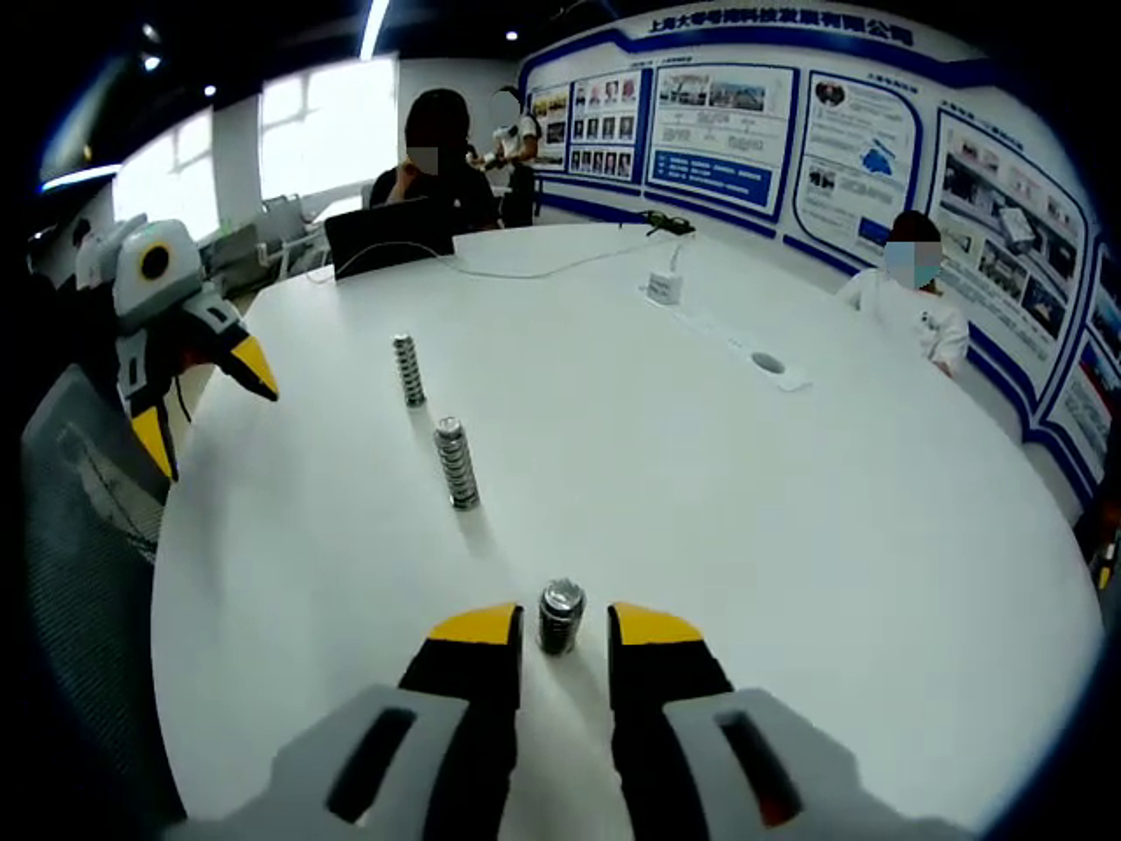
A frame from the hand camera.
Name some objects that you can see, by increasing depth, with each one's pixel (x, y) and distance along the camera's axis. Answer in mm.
silver metal spring: [563, 603]; 108 mm
silver metal spring: [451, 442]; 168 mm
silver metal spring: [403, 346]; 232 mm
white power adapter: [664, 288]; 427 mm
black laptop: [412, 230]; 534 mm

